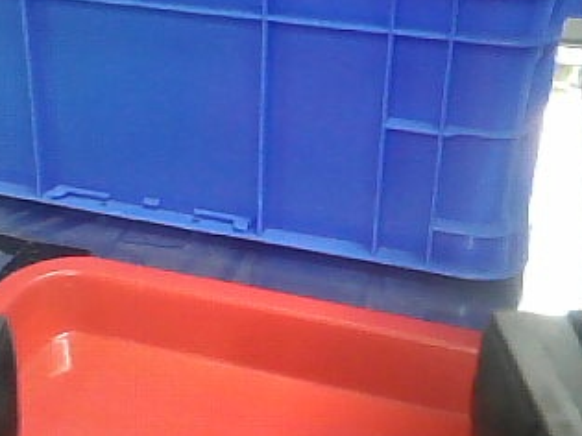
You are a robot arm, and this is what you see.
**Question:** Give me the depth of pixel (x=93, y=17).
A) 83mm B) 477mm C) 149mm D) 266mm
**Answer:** B) 477mm

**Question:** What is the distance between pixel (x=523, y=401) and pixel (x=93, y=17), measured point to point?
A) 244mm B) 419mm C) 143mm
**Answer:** B) 419mm

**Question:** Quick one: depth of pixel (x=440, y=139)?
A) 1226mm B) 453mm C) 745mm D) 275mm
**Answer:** B) 453mm

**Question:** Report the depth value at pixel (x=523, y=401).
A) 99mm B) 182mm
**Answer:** A) 99mm

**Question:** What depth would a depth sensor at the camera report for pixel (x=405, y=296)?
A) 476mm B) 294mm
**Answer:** A) 476mm

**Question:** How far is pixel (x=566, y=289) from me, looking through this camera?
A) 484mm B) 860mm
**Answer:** A) 484mm

